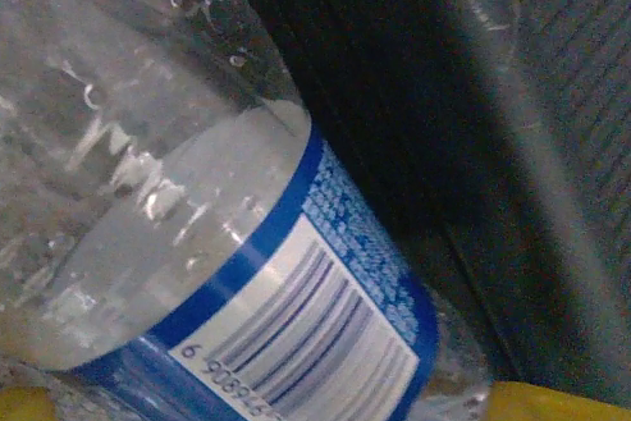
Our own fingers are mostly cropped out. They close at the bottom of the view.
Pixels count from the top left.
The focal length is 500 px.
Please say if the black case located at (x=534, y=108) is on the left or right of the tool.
right
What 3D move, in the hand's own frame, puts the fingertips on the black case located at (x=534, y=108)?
1.6 inches to the right, then 2.1 inches up, then 0.3 inches forward
